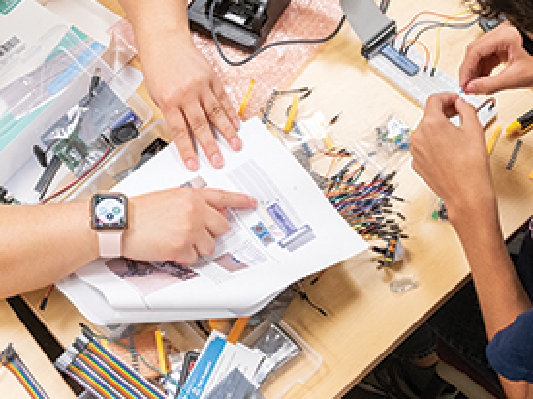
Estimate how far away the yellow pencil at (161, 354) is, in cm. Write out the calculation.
Edges: (158, 328), (163, 374)
Physical span across the view ≈ 6.9 cm
Span in pixels = √((163 − 158)² + (374 − 328)²) = 46 px
Focal length ≈ 700 px
Distance from the camera = focal length × physical span ÷ span in pixels = 700 × 6.9 ÷ 46 = 105.0 cm
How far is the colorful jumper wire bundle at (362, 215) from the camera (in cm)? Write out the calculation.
Edges: (335, 173), (401, 258)
Physical span across the view ≈ 17.4 cm
Span in pixels = √((401 − 335)² + (258 − 173)²) = 108 px
Distance from the camera = focal length × physical span ÷ span in pixels = 700 × 17.4 ÷ 108 = 112.8 cm
